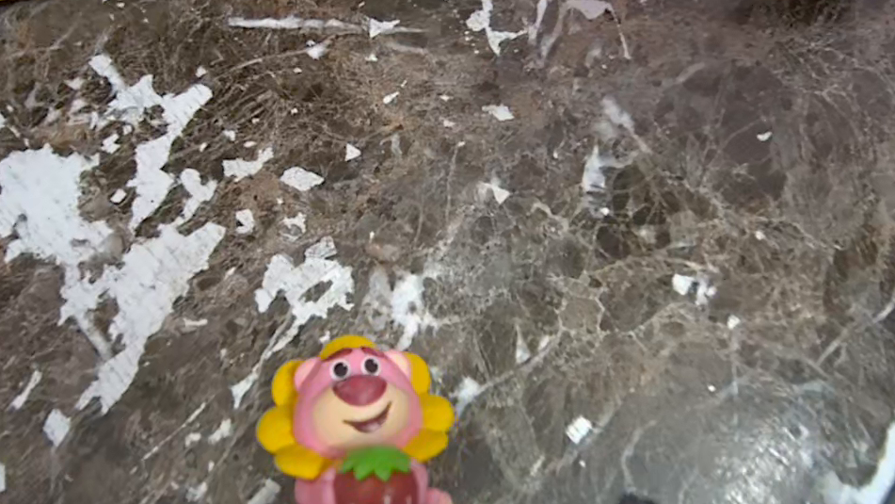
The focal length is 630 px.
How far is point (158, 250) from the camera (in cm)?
23.1
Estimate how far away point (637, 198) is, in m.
0.25
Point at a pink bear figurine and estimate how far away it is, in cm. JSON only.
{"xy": [354, 427], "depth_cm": 17.1}
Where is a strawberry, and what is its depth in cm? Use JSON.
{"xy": [373, 486], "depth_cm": 15.7}
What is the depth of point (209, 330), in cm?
21.8
